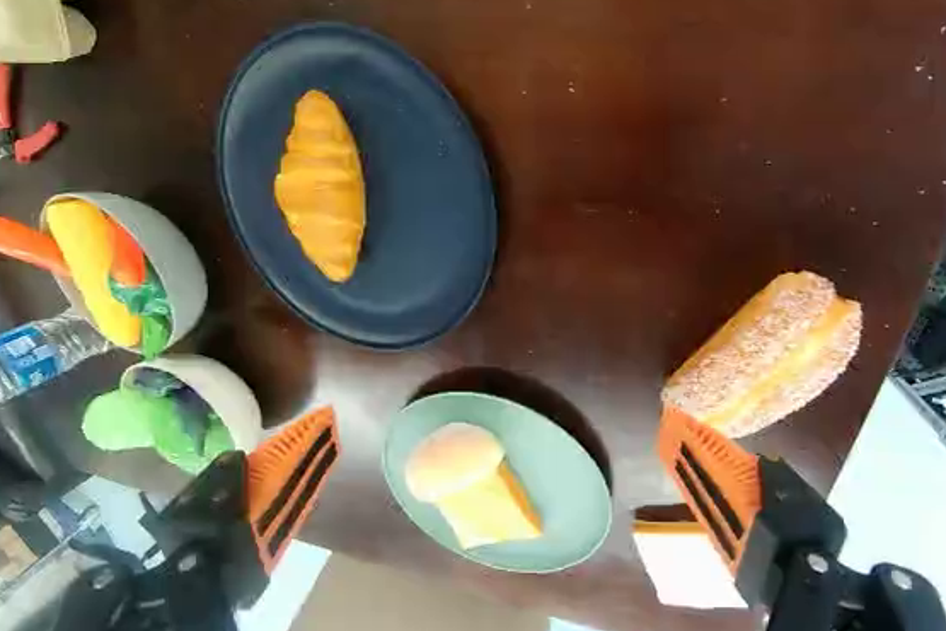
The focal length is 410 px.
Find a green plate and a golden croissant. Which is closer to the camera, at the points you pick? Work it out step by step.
Green plate: at (568, 498), depth: about 41.5 cm
Golden croissant: at (321, 188), depth: about 30.0 cm
Compare the depths: 30.0 < 41.5
Closer to the camera: golden croissant
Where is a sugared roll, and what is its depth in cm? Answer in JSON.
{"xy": [755, 357], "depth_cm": 24.8}
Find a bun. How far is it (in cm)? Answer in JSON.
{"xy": [452, 459], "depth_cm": 37.2}
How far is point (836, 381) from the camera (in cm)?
29.3
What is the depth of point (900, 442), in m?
1.001
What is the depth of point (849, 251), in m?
0.255
